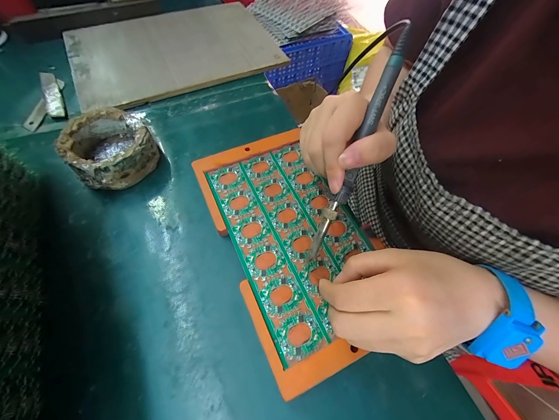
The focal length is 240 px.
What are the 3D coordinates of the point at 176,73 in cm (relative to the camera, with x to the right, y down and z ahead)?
(-16.0, -21.3, 38.0)

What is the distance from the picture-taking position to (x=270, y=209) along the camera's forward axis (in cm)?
25.5

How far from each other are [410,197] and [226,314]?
0.20m

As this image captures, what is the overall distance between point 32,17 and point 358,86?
1112 millimetres

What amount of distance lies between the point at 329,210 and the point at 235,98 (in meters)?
0.23

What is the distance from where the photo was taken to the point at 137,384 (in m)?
0.19

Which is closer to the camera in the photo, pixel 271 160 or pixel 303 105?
pixel 271 160

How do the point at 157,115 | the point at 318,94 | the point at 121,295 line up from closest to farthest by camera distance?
the point at 121,295 < the point at 157,115 < the point at 318,94

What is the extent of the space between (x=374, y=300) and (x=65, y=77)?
18.68 inches

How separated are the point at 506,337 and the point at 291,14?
1.20 m

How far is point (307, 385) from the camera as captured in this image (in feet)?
0.60

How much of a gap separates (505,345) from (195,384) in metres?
0.22

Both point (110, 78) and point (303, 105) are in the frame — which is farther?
point (303, 105)

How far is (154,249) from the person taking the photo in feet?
0.78

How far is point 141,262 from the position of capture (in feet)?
0.76

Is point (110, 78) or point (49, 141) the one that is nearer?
point (49, 141)

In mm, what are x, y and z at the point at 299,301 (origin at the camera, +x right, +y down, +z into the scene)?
(18, 80, 213)

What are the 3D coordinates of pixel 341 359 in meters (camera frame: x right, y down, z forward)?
(0.048, 0.117, 0.189)

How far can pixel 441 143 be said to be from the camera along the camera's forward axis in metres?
0.21

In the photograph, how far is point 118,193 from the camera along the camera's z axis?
0.26 metres

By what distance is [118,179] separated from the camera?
0.25 metres

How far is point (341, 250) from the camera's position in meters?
0.24

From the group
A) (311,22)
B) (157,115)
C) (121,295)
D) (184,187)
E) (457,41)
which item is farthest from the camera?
(311,22)
